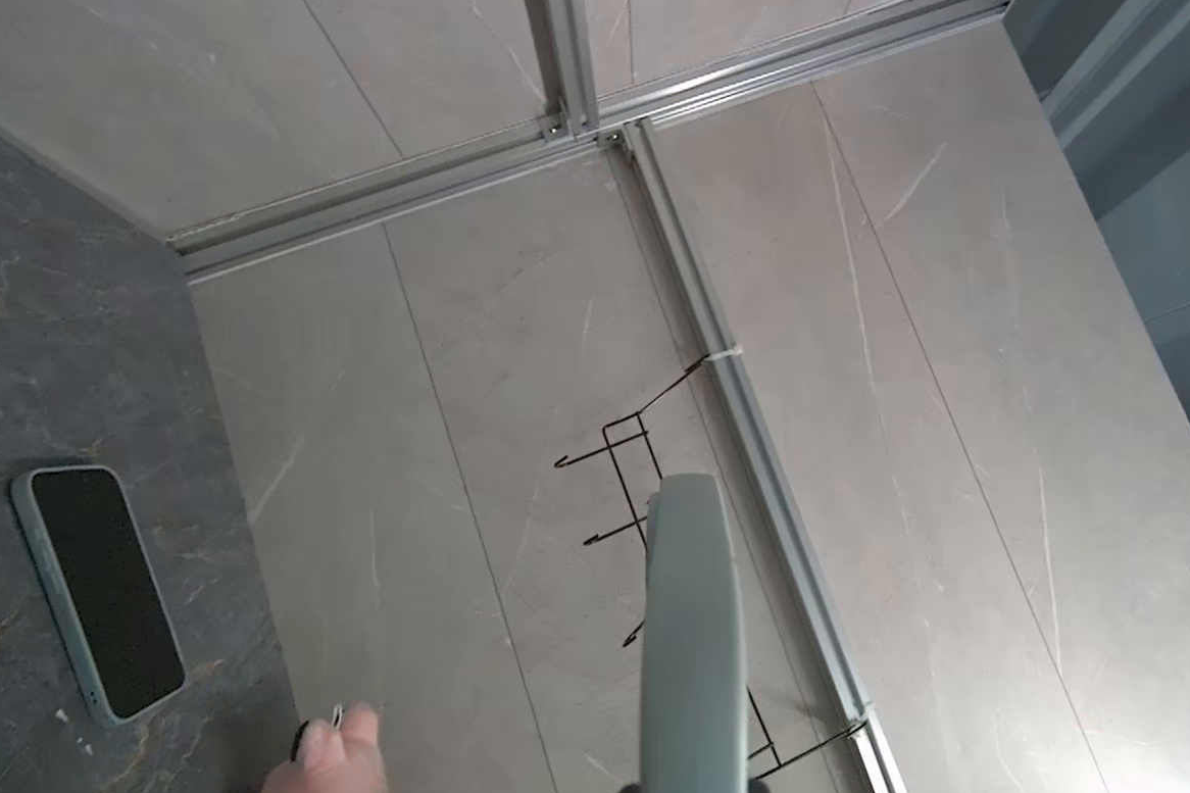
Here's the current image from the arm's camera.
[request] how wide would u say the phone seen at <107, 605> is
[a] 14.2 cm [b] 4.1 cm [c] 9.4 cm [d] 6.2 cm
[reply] [d]
